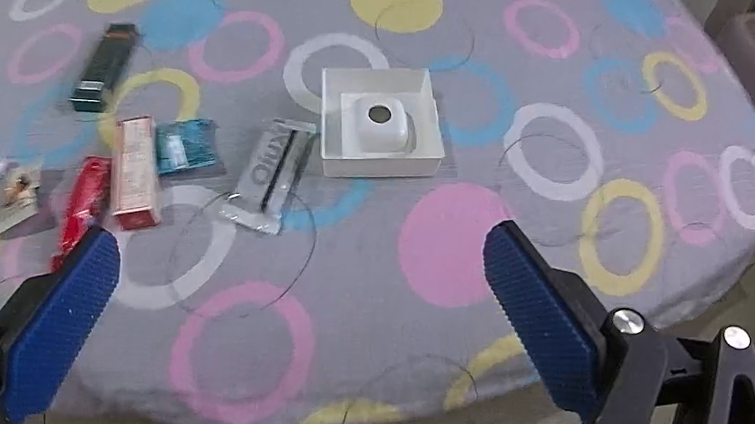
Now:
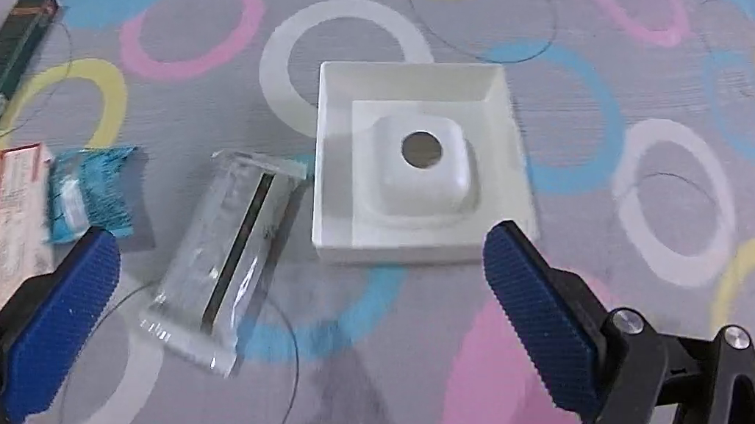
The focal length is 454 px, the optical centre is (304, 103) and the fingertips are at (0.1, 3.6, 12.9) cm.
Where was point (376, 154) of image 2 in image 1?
[355, 119]
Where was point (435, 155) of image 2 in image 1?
[387, 117]
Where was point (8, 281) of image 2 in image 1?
[137, 192]
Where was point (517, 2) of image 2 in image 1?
[448, 33]
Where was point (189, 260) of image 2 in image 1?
[250, 177]
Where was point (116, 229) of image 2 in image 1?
[204, 162]
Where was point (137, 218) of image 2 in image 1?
[216, 157]
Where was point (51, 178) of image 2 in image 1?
[157, 136]
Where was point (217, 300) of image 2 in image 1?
[268, 196]
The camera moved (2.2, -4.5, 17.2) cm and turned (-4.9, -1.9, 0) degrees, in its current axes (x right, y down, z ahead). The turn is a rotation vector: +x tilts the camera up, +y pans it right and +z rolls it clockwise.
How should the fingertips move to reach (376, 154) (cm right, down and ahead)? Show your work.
Match in image 1: (355, 119)
Lens distortion: small
Without the rotation = (355, 119) rotated by (4.9, 1.9, 0) degrees = (370, 80)
Shift in y = 80 - 154 = -74 px
Pixels from centre = 80 - 103 = -23 px
Depth = (focal length × move down - pixels from centre × move ahead) / shift = (454 × (-4.5) - (-23) × 17.2) / (-74) = (-2043 - (-395.6)) / (-74) = -1647.4 / (-74) = 22.3 cm
Right of the camera = (x - centre x) × depth / focal length = (376 - 304) × 22.3 / 454 = 3.5 cm
Down from the camera = (y - centre y) × depth / focal length = (154 - 103) × 22.3 / 454 = 2.5 cm
From the fingertips = (right, down, depth) - fingertips = (3.5, 2.5, 22.3) - (0.1, 3.6, 12.9) = (3.4, -1.1, 9.4) cm
Would the fingertips close on that exact spot? no
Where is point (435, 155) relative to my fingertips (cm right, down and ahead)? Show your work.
Match in image 1: (387, 117)
Lens distortion: small
Without the rotation = (387, 117) rotated by (4.9, 1.9, 0) degrees = (403, 78)
Shift in y = 78 - 155 = -77 px
Pixels from centre = 78 - 103 = -25 px
Depth = (focal length × move down - pixels from centre × move ahead) / shift = (454 × (-4.5) - (-25) × 17.2) / (-77) = (-2043 - (-430)) / (-77) = -1613 / (-77) = 20.9 cm
Right of the camera ≈ 6.2 cm
Down from the camera ≈ 2.5 cm
From the fingertips = (right, down, depth) - fingertips = (6.2, 2.5, 20.9) - (0.1, 3.6, 12.9) = (6.1, -1.1, 8.0) cm
Would the fingertips close on that exact spot? no
